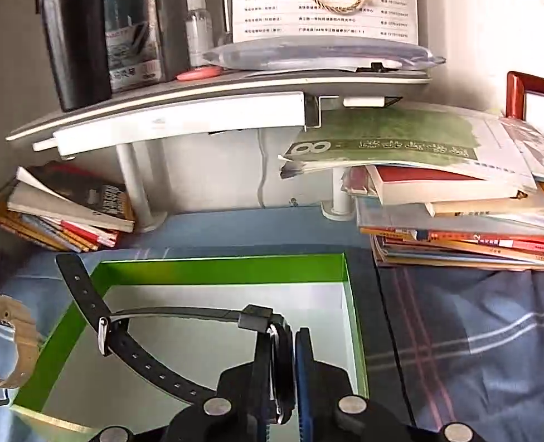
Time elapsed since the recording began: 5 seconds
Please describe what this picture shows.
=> A black gripper is positioned at a black belt over a green-rimmed box with a pale interior, with a raised shelf and stacks of books and papers behind it.
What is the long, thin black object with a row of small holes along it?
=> It is a black belt.
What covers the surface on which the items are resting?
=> The surface is covered with a dark blue cloth that has pale and reddish stripes.
I want the one farther from the camera, point (x=403, y=14) or the white wall @ (x=484, y=6).
=> The white wall @ (x=484, y=6) is deeper.
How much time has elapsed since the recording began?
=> The elapsed time is 5 seconds.
